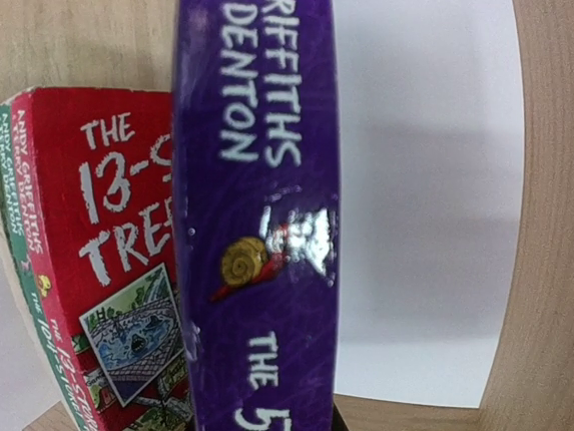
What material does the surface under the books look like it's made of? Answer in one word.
Wood

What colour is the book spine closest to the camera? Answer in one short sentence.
The closest book spine is purple.

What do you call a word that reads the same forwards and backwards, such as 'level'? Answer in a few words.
It's a palindrome

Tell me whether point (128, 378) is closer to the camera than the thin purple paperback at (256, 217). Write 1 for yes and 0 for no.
0

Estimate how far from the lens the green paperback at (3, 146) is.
8.0cm

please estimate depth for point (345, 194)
41.2cm

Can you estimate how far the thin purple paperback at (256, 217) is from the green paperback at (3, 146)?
9.0cm

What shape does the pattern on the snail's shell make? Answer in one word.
Spiral

